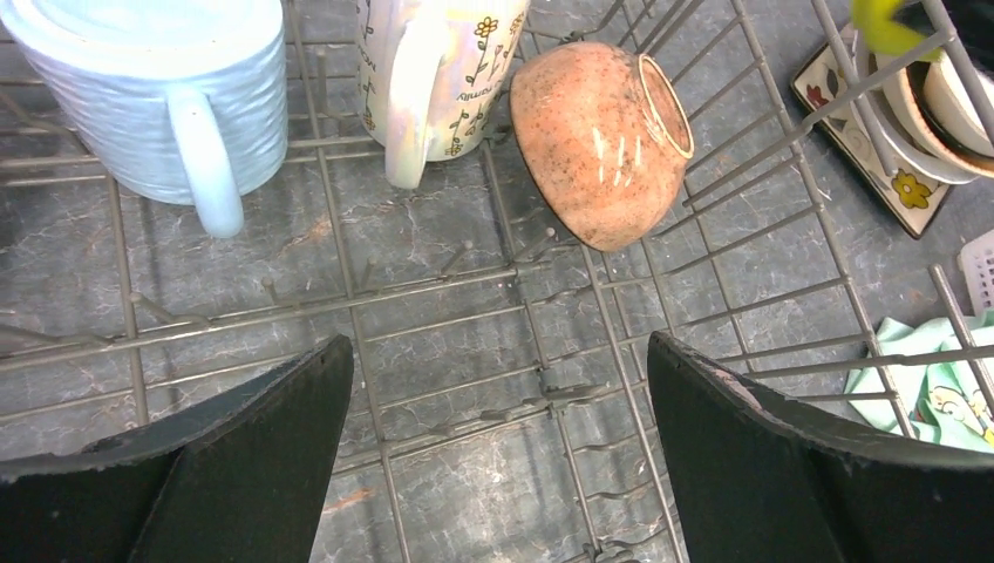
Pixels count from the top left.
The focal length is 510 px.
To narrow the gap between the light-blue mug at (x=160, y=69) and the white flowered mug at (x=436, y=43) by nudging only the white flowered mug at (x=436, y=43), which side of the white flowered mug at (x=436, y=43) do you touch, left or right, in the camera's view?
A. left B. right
B
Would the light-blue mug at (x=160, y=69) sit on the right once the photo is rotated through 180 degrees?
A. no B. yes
B
